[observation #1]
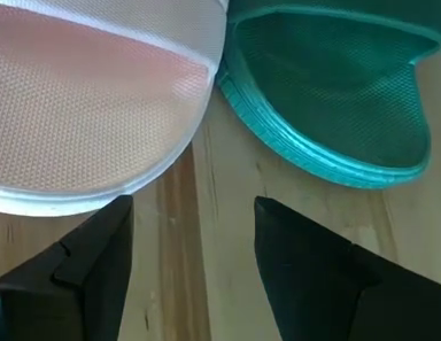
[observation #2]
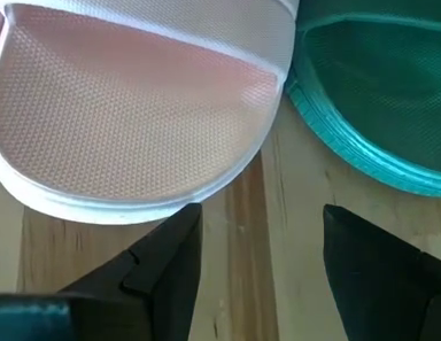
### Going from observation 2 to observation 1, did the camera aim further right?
yes

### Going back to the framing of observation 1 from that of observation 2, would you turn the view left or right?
right

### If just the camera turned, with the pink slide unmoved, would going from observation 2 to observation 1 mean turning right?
yes

